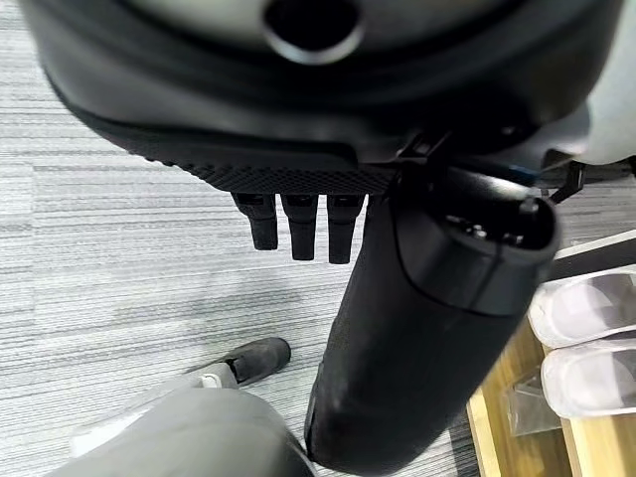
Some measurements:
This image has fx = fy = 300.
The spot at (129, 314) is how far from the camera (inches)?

Maybe 19.6 in.

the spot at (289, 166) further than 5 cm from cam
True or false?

True.

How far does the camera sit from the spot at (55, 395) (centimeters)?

The spot at (55, 395) sits about 45.8 cm away.

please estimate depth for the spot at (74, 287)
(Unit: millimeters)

Around 485 mm.

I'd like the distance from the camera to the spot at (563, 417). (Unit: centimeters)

That's 34.6 cm.

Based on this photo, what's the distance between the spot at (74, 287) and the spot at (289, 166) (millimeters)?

I get 593 mm.

